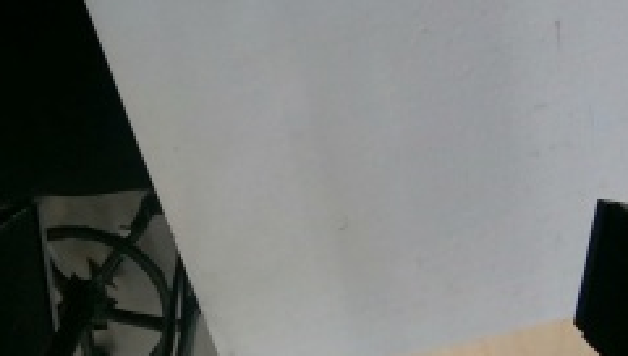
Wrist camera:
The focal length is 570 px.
<question>Compare the depth of the spot at pixel column 524, row 155 and the spot at pixel column 561, row 333; which is closer to the camera?</question>
<answer>the spot at pixel column 524, row 155</answer>
<question>Between the spot at pixel column 393, row 276 and the spot at pixel column 56, row 221, how much farther out is the latter?</question>
<answer>about 67.7 cm</answer>
<question>Distance from the spot at pixel column 561, row 333 to the spot at pixel column 524, row 155?</question>
<answer>about 14.6 cm</answer>
<question>Is the camera more than 20 cm away from the spot at pixel column 283, row 137? (Y/N)</question>
<answer>Y</answer>
<question>How far is the spot at pixel column 87, row 205 away from the spot at pixel column 283, row 137?</question>
<answer>about 82.1 cm</answer>
<question>Distance of the spot at pixel column 87, row 205 from the lens?</question>
<answer>about 102.7 cm</answer>
<question>Give me the range from the camera to the spot at pixel column 268, row 106.</question>
<answer>about 31.2 cm</answer>
